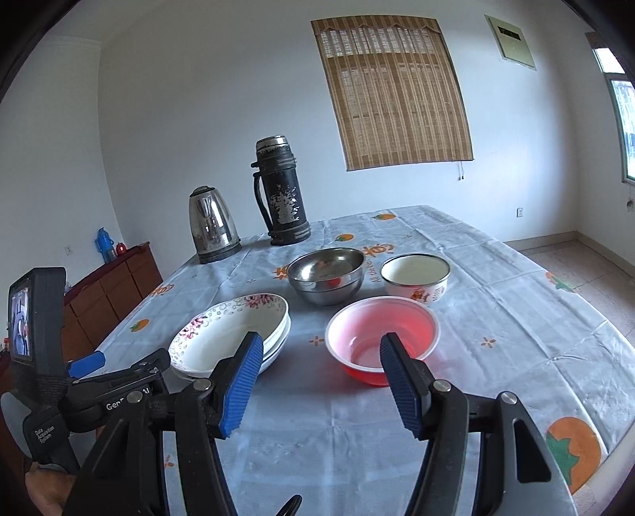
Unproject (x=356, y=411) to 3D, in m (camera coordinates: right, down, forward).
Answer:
(0.036, 0.133, 0.207)

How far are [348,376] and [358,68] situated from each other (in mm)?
2235

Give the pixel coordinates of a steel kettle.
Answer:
(212, 230)

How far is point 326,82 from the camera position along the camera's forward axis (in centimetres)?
155.1

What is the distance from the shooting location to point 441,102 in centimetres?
154.4

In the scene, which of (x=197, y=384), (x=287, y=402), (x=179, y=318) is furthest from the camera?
(x=179, y=318)

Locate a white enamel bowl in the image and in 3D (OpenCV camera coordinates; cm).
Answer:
[415, 278], at (15.9, 0.9, 38.6)

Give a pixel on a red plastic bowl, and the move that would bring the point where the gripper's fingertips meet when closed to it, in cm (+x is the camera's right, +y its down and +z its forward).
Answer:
(381,318), offset (7.3, 1.8, 15.6)

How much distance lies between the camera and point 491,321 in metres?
0.265

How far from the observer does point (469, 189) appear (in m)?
1.836

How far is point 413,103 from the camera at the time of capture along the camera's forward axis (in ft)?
5.208

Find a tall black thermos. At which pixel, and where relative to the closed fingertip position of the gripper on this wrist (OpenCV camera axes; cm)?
(282,191), offset (-11.0, -27.6, 55.1)

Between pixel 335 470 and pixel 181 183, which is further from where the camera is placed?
pixel 181 183

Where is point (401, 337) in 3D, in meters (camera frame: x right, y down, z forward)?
(0.096, 0.076, 0.270)

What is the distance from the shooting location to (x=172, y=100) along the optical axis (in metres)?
1.575

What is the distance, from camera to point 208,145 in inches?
70.39

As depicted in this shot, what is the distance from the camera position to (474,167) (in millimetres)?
1750

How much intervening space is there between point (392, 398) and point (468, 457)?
3.98 inches

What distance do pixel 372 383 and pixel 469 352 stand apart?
0.124m

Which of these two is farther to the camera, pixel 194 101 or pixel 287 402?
pixel 194 101

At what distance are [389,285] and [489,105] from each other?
8.131 feet
